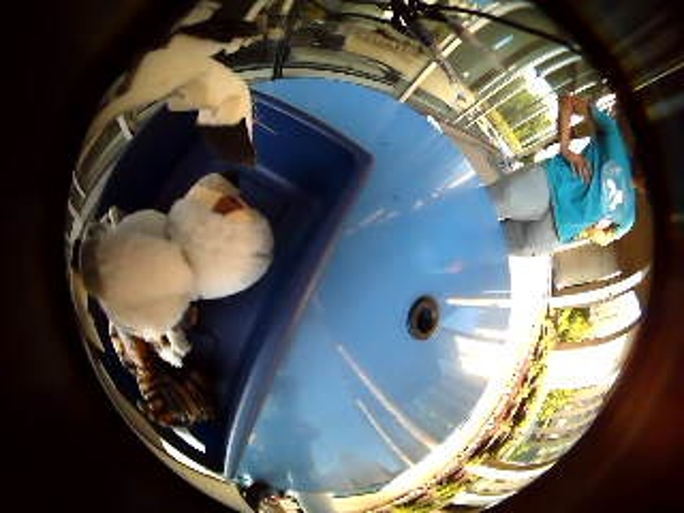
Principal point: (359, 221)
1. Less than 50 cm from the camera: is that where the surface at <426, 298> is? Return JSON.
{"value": true}
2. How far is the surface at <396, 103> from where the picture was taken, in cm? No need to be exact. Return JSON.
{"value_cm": 35}
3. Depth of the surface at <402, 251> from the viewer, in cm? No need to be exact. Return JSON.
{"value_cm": 24}
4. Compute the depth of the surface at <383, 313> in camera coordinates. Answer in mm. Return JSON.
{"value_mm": 208}
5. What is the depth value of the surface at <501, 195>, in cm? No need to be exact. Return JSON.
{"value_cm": 51}
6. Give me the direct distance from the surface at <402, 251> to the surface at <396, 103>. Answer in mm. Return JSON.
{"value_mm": 399}
